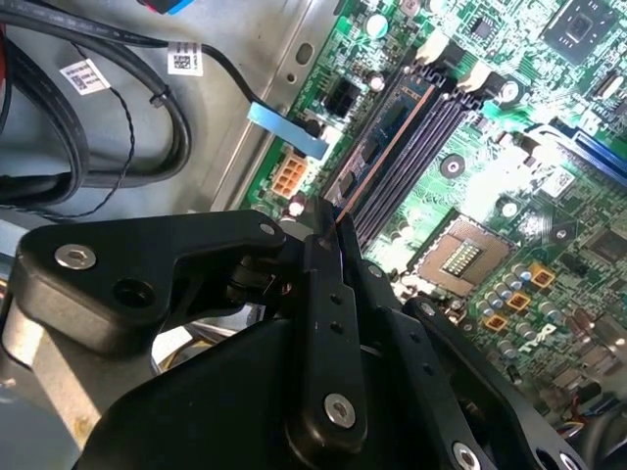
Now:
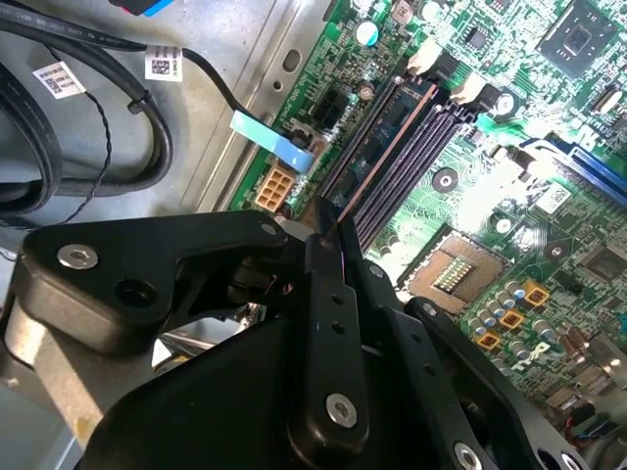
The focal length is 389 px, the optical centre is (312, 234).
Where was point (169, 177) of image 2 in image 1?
[189, 168]
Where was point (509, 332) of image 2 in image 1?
[517, 314]
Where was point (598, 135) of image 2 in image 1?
[600, 120]
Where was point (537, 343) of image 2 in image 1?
[543, 324]
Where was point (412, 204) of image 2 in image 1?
[421, 189]
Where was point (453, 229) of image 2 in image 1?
[460, 214]
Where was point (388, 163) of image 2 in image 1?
[397, 150]
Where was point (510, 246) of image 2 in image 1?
[516, 229]
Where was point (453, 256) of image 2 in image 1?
[460, 239]
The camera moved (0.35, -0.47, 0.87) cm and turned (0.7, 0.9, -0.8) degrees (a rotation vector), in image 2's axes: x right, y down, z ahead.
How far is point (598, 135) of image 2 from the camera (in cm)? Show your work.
Match in image 1: (600, 120)
Lens distortion: small
With the camera's turn undone = (600, 120) rotated by (-0.7, -0.9, 0.8) degrees = (591, 130)
Disparity in x = 591 - 598 = -7 px, too small to triangulate
Depth by eye ~ 16.9 cm
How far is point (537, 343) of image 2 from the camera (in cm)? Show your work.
Match in image 1: (543, 324)
Lens distortion: small
With the camera's turn undone = (543, 324) rotated by (-0.7, -0.9, 0.8) degrees = (534, 331)
Disparity in y = 331 - 343 = -12 px
Pixels from centre = 331 - 234 = 97 px
Depth = (focal length * move down - pixels from centre * move ahead) / disparity = (389 * (-0.47) - 97 * 0.87) / (-12) = (-182.83 - 84.39) / (-12) = -267.22 / (-12) = 22.3 cm
